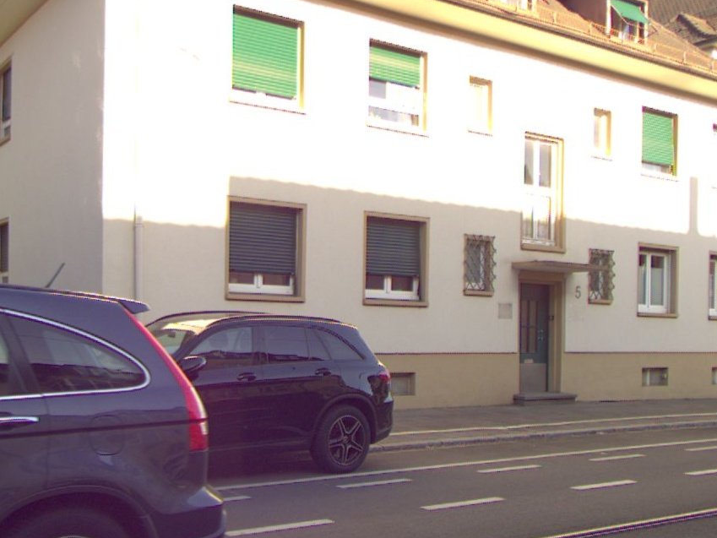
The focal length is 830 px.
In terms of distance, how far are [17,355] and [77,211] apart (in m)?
8.84

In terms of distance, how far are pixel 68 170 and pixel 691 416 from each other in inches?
455

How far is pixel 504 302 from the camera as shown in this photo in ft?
54.3

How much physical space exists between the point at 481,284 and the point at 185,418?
1253 centimetres

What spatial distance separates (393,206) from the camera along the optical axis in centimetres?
1476

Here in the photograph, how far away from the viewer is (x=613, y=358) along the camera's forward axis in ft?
61.5

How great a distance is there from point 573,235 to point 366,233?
5.31 metres

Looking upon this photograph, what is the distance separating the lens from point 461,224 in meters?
15.8

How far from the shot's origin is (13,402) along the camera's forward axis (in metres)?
3.21

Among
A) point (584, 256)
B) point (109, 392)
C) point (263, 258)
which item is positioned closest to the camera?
point (109, 392)

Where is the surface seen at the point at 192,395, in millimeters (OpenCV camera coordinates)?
(-789, 576, 3849)

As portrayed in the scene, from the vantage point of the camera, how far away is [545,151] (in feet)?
59.9

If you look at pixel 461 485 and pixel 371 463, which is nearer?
pixel 461 485

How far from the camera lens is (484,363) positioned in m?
16.1

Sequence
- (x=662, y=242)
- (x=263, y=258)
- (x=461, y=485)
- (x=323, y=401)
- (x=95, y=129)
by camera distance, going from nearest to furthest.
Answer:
(x=461, y=485)
(x=323, y=401)
(x=95, y=129)
(x=263, y=258)
(x=662, y=242)

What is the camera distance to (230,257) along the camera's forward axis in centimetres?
1266

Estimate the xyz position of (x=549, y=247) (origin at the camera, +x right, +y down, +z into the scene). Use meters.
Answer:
(3.65, -0.40, 17.42)

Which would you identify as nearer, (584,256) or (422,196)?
(422,196)

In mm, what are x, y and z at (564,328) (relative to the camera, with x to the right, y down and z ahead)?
(4018, 1174, 17664)

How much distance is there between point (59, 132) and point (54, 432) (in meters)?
9.93

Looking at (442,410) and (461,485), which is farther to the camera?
(442,410)

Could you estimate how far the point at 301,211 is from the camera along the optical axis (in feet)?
44.0

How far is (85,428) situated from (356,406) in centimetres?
608
